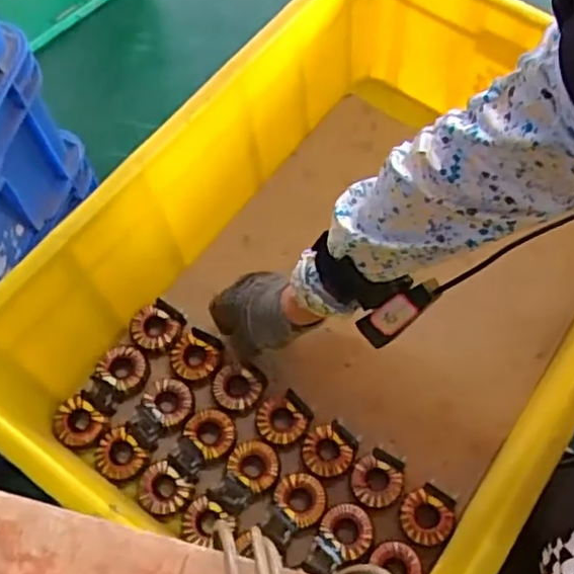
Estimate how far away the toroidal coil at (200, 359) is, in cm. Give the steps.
Opposite edges: (210, 334), (182, 380)
Actual size ≈ 5.4 cm
Size in the image = √((210 - 182)² + (380 - 334)²) = 54 px
Focal length ≈ 680 px
Distance = focal length × actual size / size in the image = 680 × 5.4 / 54 = 68.0 cm
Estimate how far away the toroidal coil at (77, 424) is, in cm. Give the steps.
Opposite edges: (59, 405), (96, 441)
Actual size ≈ 5.0 cm
Size in the image = √((96 - 59)² + (441 - 405)²) = 52 px
Distance = focal length × actual size / size in the image = 680 × 5.0 / 52 = 65.4 cm
